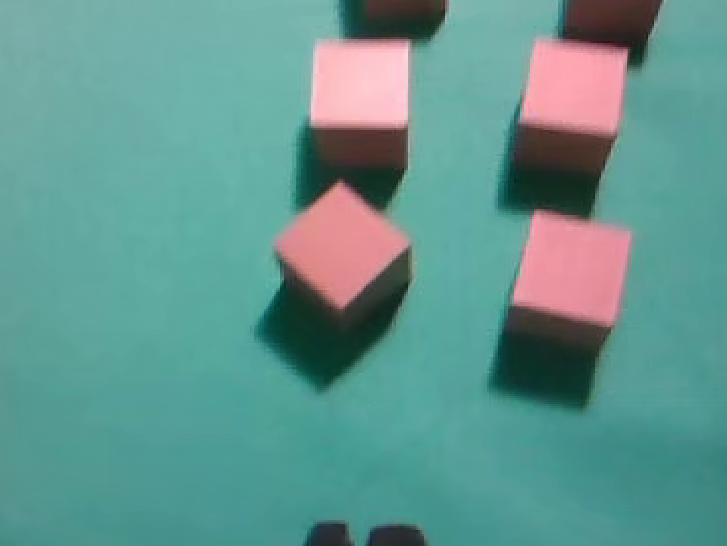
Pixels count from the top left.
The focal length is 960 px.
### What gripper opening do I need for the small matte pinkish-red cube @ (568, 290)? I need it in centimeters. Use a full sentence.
The span of the small matte pinkish-red cube @ (568, 290) from edge to edge is 2.9 cm.

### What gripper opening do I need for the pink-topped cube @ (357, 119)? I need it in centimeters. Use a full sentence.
The span of the pink-topped cube @ (357, 119) from edge to edge is 3.0 cm.

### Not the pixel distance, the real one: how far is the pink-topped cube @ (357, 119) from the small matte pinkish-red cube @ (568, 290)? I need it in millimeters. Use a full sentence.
The distance from the pink-topped cube @ (357, 119) to the small matte pinkish-red cube @ (568, 290) is 85 mm.

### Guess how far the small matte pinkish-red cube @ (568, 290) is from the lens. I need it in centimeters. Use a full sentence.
The small matte pinkish-red cube @ (568, 290) has a depth from the camera of 27.6 cm.

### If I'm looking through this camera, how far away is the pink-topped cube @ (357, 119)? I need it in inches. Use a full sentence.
The pink-topped cube @ (357, 119) is at a depth of 11.8 in.

